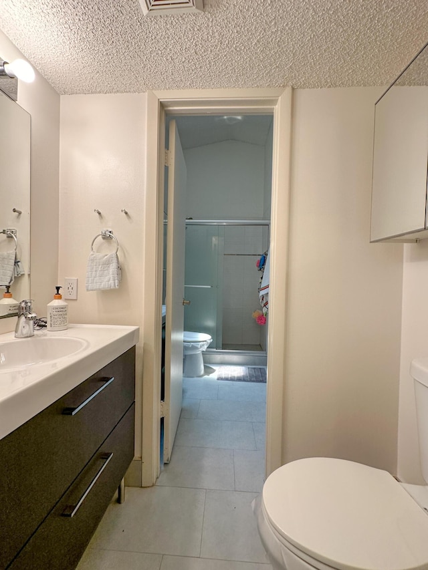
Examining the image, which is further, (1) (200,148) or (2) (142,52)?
(1) (200,148)

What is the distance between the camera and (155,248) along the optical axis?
1327 millimetres

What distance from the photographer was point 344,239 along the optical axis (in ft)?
4.24

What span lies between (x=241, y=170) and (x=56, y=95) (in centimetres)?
261

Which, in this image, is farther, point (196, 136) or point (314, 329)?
point (196, 136)

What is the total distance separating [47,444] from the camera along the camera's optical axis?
66 cm

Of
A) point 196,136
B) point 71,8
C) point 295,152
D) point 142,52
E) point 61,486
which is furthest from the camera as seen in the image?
point 196,136

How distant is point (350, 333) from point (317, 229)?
22.2 inches

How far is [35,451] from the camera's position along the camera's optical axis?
2.04ft

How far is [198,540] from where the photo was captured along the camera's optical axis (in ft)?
3.54

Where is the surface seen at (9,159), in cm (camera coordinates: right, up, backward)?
(-87, 54, -107)

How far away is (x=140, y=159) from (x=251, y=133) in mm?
2455

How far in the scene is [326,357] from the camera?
131cm

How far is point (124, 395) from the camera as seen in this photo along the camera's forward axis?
3.83 feet

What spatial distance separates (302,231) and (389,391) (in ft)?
3.07

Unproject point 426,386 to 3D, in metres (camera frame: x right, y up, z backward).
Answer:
(0.70, -0.33, -0.83)

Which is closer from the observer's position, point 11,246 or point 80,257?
point 11,246

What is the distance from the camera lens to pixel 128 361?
120 centimetres

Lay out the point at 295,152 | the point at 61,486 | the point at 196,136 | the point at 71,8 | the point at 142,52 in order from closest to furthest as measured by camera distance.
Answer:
the point at 61,486, the point at 71,8, the point at 142,52, the point at 295,152, the point at 196,136

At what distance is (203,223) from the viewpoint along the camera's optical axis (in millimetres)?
3482

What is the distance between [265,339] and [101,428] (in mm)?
2701

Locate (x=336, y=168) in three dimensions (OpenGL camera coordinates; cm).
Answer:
(62, 59, -128)

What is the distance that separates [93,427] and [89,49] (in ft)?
4.99
